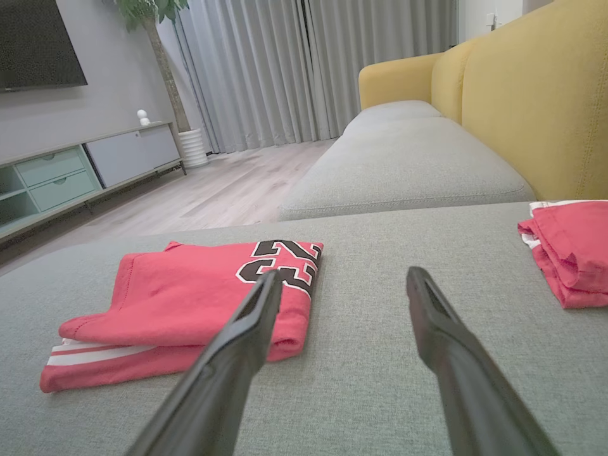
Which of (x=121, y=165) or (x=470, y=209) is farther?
(x=121, y=165)

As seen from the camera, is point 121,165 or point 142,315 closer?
point 142,315

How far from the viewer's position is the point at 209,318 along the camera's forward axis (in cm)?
24.2

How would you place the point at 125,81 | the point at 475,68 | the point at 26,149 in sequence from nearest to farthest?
the point at 475,68 < the point at 26,149 < the point at 125,81

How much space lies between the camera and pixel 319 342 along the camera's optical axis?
0.23 meters

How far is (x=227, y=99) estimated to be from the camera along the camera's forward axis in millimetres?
3927

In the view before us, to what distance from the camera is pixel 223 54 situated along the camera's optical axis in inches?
147.15

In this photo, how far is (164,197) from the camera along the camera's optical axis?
8.132 ft

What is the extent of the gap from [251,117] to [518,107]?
11.755ft

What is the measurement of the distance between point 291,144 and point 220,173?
121.0 cm

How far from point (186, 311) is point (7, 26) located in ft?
9.31

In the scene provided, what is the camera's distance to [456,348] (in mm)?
69

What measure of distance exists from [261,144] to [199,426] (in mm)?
4154

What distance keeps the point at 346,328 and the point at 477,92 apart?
1.21 metres

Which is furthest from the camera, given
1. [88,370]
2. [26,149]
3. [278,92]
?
[278,92]

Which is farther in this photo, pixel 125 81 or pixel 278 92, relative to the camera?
pixel 278 92

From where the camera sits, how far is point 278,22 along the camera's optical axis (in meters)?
3.45

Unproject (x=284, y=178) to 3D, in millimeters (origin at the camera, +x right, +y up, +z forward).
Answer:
(-137, 364, 2372)

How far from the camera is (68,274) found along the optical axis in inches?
18.50

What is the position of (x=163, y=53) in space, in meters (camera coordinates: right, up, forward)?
(-1.327, 1.652, 3.212)

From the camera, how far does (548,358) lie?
18.0 centimetres

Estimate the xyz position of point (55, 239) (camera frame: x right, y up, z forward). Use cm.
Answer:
(-151.8, -7.2, 204.6)

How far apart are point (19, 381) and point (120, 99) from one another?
3.30m
